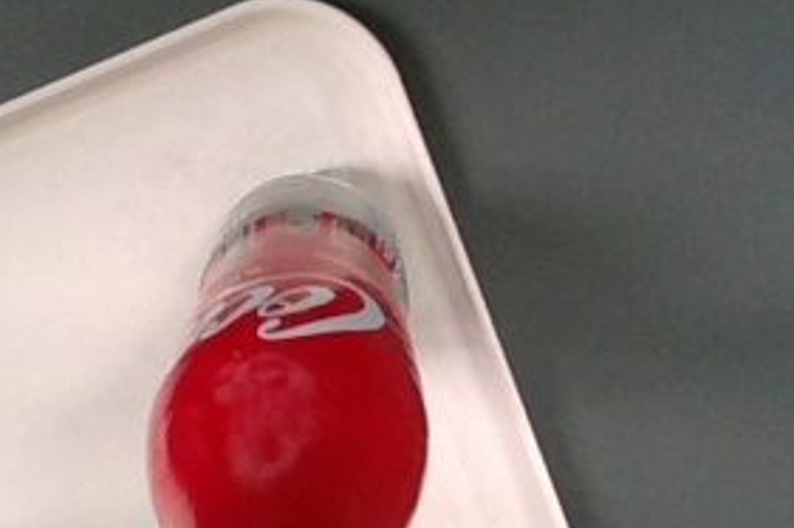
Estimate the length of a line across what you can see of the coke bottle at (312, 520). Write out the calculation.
Physical size ≈ 3.9 cm
Opposite edges: (159, 520), (411, 520)
Size in the image = 411 - 159 = 252 px
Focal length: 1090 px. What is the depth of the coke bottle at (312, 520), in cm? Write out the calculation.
Distance = focal length · physical size / size in the image = 1090 · 3.9 / 252 = 16.9 cm
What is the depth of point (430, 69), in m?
0.297
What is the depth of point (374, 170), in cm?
30.0
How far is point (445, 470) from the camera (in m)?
0.313
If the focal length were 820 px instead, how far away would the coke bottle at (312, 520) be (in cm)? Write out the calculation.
Distance = focal length · physical size / size in the image = 820 · 3.9 / 252 = 12.7 cm
